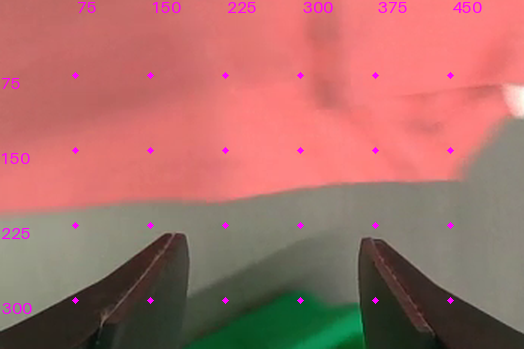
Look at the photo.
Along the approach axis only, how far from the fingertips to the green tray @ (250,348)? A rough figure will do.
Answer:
43 mm.
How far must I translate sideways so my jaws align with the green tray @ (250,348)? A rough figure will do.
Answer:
12 mm left.
